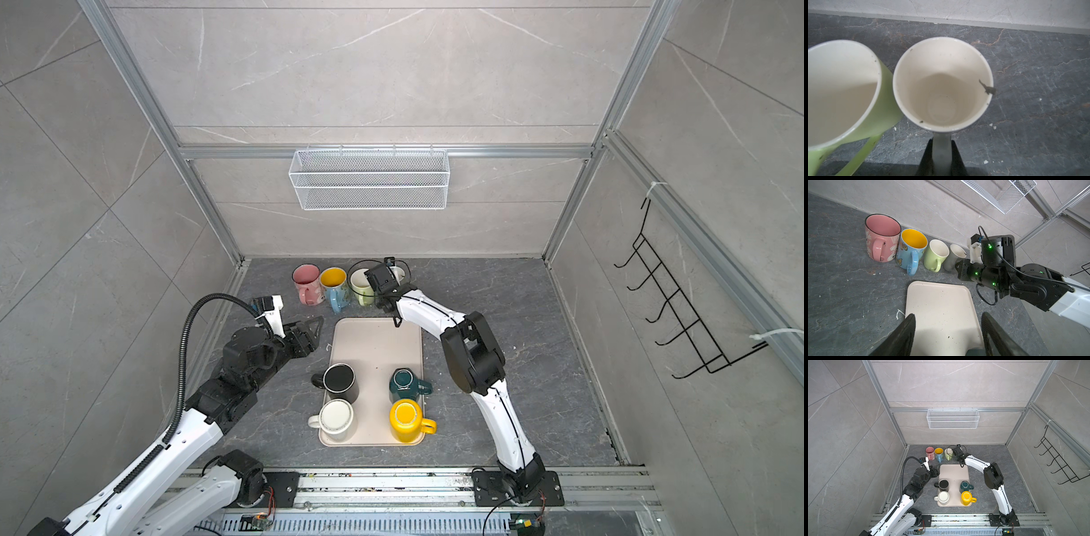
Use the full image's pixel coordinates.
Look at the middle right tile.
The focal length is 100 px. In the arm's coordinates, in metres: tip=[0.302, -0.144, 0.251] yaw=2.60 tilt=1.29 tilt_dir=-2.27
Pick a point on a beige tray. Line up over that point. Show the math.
Beige tray: pixel (939, 302)
Where the gripper would land: (900, 349)
Gap right in the picture ≈ 0.092 m
Gap up in the picture ≈ 0.130 m
Picture right, in the arm's axes = (cos(yaw), sin(yaw)) = (cos(2.60), sin(2.60)) = (-0.857, 0.516)
Picture up, in the arm's axes = (-sin(yaw), cos(yaw)) = (-0.516, -0.857)
Move = gap right × picture right + gap up × picture up = 0.092 × (-0.857, 0.516) + 0.130 × (-0.516, -0.857) = (-0.146, -0.064) m
New position = tip + move = (0.302, -0.144) + (-0.146, -0.064) = (0.156, -0.208) m
Length of the move = √((-0.146)² + (-0.064)²) = 0.159 m
Lined up before the move (within 0.02 m)? 0.159 ≥ 0.02, so no
